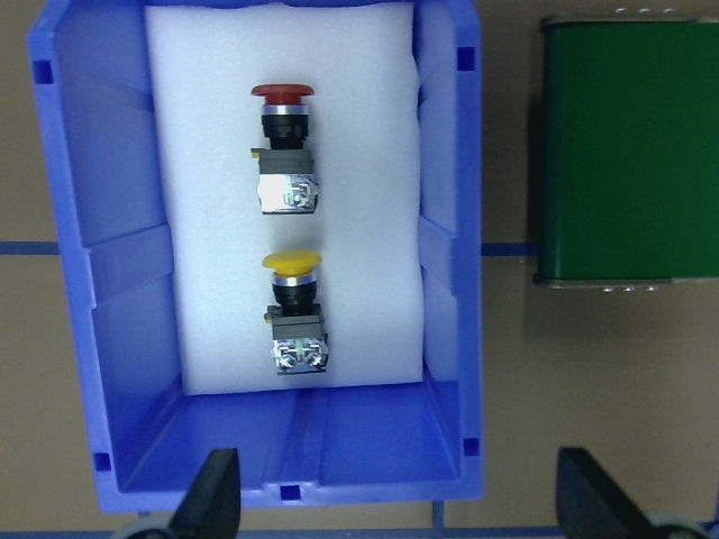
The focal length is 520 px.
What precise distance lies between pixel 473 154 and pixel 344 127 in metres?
0.127

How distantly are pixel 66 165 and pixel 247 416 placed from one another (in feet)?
0.616

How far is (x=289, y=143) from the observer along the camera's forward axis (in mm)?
323

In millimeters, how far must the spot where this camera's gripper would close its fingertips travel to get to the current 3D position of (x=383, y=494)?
128

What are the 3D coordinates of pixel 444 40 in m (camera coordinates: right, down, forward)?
(0.041, -0.115, 0.260)

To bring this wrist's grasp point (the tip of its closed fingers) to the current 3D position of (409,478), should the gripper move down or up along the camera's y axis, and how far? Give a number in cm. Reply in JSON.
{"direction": "down", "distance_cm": 5.2}

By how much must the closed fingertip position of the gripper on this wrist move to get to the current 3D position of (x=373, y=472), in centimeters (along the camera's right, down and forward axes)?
(-0.6, 5.2, 12.3)

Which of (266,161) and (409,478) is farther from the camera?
(266,161)

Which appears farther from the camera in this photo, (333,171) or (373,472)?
(333,171)

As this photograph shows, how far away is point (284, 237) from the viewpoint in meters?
0.359

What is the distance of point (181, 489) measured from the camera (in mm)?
278

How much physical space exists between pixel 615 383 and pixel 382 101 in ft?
0.930

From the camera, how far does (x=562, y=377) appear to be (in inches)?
16.17

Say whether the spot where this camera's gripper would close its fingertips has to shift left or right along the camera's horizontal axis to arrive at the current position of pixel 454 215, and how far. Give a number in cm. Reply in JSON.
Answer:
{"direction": "right", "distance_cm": 3.3}

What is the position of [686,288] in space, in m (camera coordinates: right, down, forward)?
(0.250, 0.013, 0.401)

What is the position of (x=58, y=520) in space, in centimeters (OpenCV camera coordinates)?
(-24.5, 20.1, 41.9)

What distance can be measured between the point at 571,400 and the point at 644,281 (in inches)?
5.20

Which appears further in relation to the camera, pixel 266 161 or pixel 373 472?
pixel 266 161

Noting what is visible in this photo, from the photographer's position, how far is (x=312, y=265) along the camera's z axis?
345 millimetres

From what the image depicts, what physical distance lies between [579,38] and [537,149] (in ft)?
0.295

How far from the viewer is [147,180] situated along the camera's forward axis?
0.329 m

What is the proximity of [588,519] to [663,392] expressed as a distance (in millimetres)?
347

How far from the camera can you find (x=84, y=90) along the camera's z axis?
26.0 centimetres

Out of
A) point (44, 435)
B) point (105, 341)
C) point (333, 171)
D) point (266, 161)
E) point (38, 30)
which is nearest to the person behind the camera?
point (38, 30)

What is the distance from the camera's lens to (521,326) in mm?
402

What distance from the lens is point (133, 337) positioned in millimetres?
301

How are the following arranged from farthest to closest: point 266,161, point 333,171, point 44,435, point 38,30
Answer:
1. point 44,435
2. point 333,171
3. point 266,161
4. point 38,30
